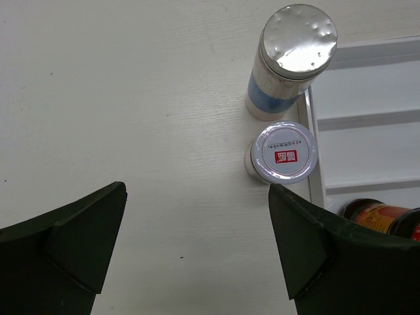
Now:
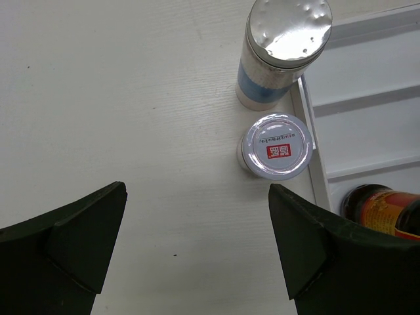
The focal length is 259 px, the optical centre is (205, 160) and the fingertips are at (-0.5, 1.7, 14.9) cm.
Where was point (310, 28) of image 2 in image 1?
[317, 44]
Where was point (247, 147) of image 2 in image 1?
[256, 152]
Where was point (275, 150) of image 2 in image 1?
[283, 155]
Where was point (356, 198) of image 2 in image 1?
[351, 210]
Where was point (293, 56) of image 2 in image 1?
[302, 69]
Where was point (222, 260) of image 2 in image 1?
[227, 265]
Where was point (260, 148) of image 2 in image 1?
[268, 153]
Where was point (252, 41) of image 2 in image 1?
[265, 54]
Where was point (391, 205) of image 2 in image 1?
[384, 216]
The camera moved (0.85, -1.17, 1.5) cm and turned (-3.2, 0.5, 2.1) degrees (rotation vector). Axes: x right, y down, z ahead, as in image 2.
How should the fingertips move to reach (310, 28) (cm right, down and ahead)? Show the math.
In image 1: (317, 44)
Lens distortion: small
Corrected for the turn = (317, 44) rotated by (3.2, -0.5, -2.1) degrees = (313, 23)
Disparity in y = 23 - 28 = -5 px, too small to triangulate
Estimated depth ≈ 17.4 cm
Right of the camera ≈ 7.2 cm
Down from the camera ≈ -9.0 cm
Offset = (right, down, depth) - fingertips = (7.2, -9.0, 17.4) - (-0.5, 1.7, 14.9) = (7.7, -10.7, 2.5) cm
Between the fingers? no
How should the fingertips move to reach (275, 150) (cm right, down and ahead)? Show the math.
In image 1: (283, 155)
Lens distortion: small, but the point shifts too little to triangulate reliably
Estimated depth ≈ 22.6 cm
Right of the camera = (x - centre x) * depth / focal length = (275 - 205) * 22.6 / 259 = 6.1 cm
Down from the camera = (y - centre y) * depth / focal length = (150 - 160) * 22.6 / 259 = -0.9 cm
Offset = (right, down, depth) - fingertips = (6.1, -0.9, 22.6) - (-0.5, 1.7, 14.9) = (6.6, -2.6, 7.7) cm
Between the fingers? no
